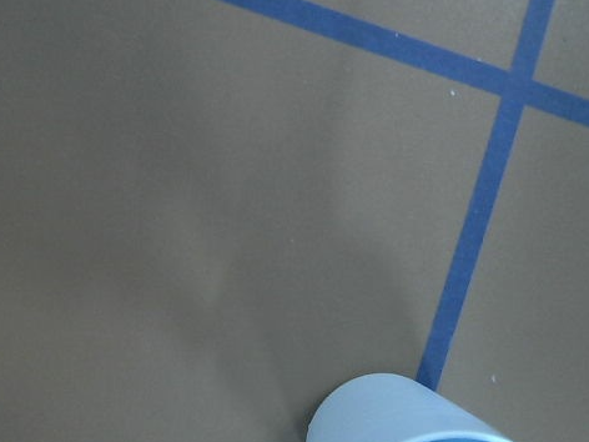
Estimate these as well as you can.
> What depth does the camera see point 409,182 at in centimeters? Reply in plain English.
From the viewpoint of this photo, point 409,182 is 22.1 centimetres away.
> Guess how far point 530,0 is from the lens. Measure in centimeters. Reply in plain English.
The camera's distance to point 530,0 comes out to 22.1 centimetres.
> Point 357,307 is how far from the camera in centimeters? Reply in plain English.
The camera is separated from point 357,307 by 22.2 centimetres.
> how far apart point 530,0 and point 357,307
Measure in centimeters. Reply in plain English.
Measured point to point, point 530,0 and point 357,307 are 13.5 centimetres apart.
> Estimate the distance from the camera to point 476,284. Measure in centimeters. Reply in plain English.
Along the camera's viewing axis, point 476,284 is 22.6 centimetres out.
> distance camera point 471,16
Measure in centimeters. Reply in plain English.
The distance from the camera to point 471,16 is 21.9 centimetres.
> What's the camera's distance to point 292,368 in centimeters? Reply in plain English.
Relative to the camera, point 292,368 sits at a depth of 22.2 centimetres.
